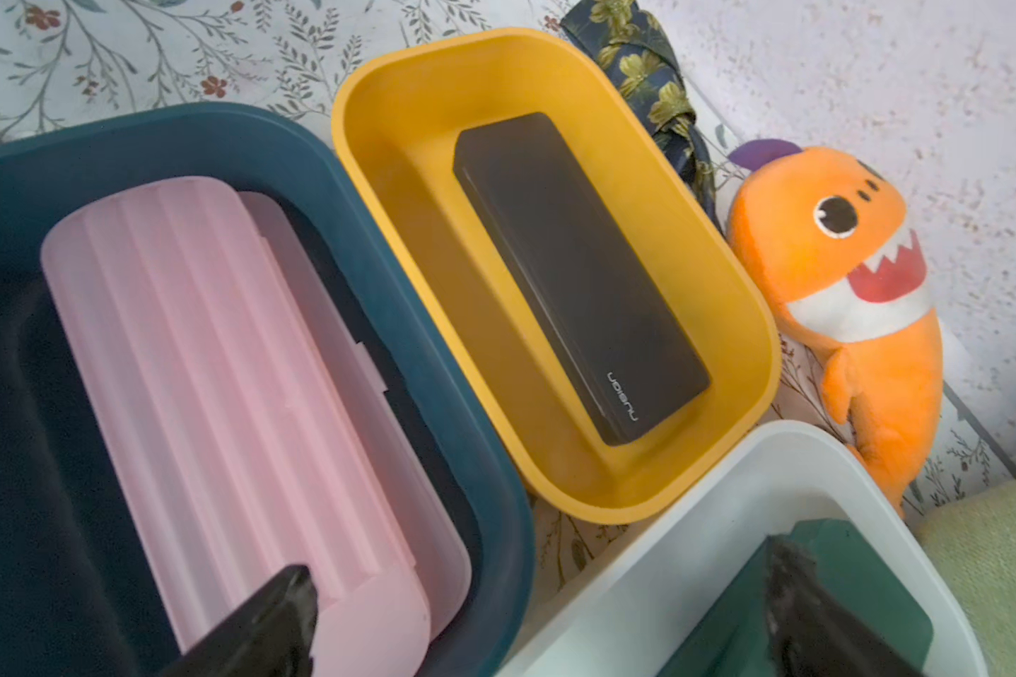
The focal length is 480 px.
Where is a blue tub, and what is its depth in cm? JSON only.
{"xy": [338, 217], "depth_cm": 22.4}
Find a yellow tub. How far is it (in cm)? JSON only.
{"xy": [396, 239], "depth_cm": 20.8}
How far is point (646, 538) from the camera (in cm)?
19.6
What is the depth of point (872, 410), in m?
0.308
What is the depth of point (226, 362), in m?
0.188
